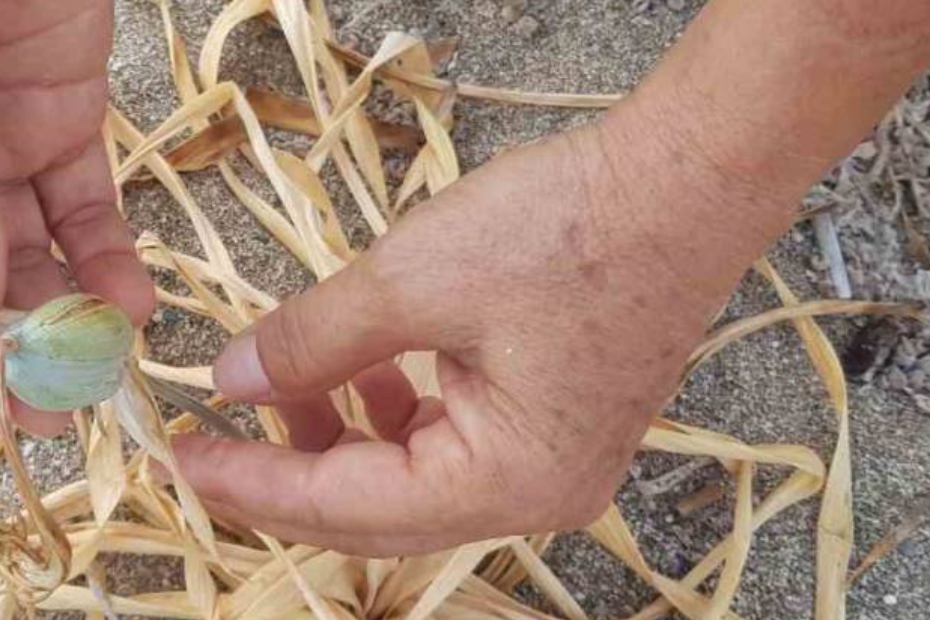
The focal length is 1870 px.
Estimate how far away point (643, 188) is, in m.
0.382
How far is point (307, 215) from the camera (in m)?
0.532
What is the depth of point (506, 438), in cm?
38.8
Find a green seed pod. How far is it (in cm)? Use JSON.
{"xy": [68, 354], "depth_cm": 38.0}
